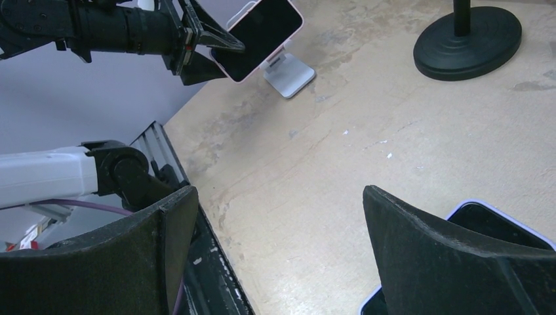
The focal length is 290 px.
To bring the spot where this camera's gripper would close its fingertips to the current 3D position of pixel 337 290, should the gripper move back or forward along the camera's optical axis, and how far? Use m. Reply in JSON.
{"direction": "forward", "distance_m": 0.129}

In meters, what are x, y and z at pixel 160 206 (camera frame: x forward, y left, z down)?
(0.110, 0.048, 0.017)

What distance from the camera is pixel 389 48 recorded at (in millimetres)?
418

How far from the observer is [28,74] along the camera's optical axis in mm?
519

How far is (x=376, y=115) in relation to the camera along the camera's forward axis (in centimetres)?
36.7

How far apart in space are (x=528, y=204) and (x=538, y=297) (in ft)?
0.800

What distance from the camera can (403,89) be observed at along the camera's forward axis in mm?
366

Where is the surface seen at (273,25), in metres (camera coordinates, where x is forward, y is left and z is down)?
(0.442, 0.015, -0.213)

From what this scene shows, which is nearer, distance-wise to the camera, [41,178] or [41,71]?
[41,178]

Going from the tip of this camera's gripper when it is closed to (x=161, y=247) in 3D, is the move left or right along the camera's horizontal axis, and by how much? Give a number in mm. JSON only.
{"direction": "left", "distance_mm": 44}

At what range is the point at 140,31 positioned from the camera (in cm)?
35.4

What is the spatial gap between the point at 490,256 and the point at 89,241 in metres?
0.098

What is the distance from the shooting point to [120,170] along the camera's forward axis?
372 millimetres

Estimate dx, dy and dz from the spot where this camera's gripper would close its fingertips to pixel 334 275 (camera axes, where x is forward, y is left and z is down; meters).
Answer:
(0.138, -0.053, 0.099)

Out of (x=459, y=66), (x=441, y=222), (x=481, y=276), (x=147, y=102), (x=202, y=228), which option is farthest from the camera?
(x=147, y=102)

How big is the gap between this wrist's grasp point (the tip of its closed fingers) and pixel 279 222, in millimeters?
214

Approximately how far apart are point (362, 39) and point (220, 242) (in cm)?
38.1

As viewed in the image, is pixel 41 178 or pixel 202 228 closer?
pixel 41 178

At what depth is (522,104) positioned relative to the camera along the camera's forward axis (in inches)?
11.03

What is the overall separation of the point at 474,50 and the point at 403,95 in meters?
0.087

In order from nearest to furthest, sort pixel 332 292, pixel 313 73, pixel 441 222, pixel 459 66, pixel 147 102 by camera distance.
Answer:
pixel 441 222 → pixel 332 292 → pixel 459 66 → pixel 313 73 → pixel 147 102

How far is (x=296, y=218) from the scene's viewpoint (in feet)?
1.135

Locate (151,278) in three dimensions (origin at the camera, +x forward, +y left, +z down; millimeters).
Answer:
(97, 45, 40)

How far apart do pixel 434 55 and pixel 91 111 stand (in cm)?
65.0

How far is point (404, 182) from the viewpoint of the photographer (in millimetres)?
301

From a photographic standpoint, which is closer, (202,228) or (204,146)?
(202,228)

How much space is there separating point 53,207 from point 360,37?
28.48 inches
